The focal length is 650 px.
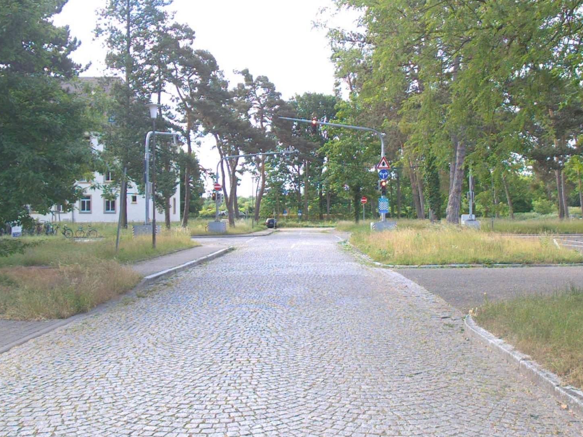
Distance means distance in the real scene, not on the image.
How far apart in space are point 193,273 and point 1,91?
7136 millimetres

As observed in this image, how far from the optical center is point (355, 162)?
69533 mm

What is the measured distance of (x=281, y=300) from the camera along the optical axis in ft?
38.5

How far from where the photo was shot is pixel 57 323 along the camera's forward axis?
34.4ft

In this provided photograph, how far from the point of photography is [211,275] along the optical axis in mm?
17292

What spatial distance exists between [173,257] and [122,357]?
1649cm

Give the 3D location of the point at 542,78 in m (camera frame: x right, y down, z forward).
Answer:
(3.87, -2.06, 9.92)

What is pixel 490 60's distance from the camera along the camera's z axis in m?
8.90

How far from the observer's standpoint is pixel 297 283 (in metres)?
14.8

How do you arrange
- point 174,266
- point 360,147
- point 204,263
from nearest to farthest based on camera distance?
point 174,266
point 204,263
point 360,147

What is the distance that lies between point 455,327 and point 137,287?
7.95m

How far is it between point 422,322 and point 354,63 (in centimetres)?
435

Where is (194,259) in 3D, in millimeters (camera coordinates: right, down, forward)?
(-3401, 1366, 23095)

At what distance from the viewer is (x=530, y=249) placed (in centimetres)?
2114

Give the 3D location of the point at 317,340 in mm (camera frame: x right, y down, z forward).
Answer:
(330, 1438, 8056)

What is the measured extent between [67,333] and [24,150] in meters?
4.53

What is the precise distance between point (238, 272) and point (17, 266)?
5.98 m

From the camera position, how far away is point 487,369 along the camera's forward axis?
21.8 ft

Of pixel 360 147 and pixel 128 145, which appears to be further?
pixel 360 147

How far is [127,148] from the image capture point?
53457mm

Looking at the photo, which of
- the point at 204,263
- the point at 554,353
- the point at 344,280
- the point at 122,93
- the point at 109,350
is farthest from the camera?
the point at 122,93

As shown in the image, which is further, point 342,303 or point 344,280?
point 344,280

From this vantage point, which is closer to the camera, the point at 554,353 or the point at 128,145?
the point at 554,353
